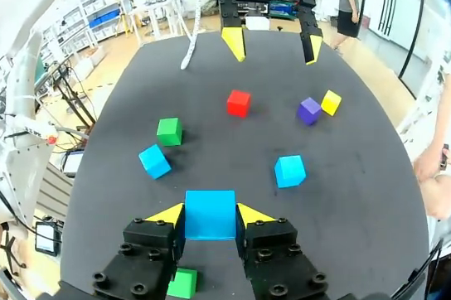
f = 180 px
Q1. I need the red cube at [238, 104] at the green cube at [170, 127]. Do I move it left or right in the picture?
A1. left

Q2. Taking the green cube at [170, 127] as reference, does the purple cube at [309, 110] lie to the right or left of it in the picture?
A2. right

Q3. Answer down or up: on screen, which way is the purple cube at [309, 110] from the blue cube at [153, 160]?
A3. up

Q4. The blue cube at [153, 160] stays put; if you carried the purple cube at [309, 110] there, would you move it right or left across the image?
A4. left

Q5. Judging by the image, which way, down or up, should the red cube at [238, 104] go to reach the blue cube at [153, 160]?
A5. down

